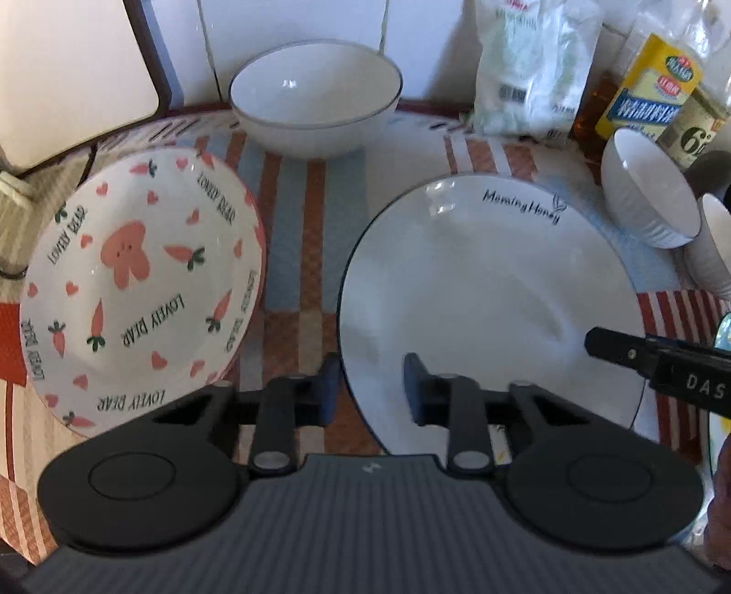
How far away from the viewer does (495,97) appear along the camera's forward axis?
9.33 inches

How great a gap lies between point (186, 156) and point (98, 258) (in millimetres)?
100

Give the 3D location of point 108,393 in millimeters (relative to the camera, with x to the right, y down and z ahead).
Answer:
(-158, 68, 153)

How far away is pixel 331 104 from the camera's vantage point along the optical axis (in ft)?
0.77

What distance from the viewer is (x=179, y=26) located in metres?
0.19

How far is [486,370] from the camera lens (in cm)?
17.6

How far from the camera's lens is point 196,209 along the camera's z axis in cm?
20.8

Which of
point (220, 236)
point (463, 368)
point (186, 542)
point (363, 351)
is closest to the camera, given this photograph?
point (186, 542)

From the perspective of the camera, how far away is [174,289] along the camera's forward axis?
0.619ft

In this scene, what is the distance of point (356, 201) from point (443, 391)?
161mm

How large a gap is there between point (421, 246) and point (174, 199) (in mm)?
174

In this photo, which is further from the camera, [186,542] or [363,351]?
[363,351]

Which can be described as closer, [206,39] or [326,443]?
[326,443]

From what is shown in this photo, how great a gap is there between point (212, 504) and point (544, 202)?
235 mm

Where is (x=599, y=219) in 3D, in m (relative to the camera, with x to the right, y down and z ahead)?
(0.203, -0.055, 0.246)

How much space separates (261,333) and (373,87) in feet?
0.62

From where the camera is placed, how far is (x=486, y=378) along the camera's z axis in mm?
173

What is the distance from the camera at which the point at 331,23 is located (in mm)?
216

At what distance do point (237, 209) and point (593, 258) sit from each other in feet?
0.74

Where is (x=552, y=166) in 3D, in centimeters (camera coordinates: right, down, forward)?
(16.7, -10.4, 26.4)

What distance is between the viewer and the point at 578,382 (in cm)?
16.8

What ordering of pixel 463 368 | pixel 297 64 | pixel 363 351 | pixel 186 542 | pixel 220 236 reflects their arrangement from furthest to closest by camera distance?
pixel 297 64 > pixel 220 236 > pixel 463 368 > pixel 363 351 > pixel 186 542

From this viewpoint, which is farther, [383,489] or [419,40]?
[419,40]
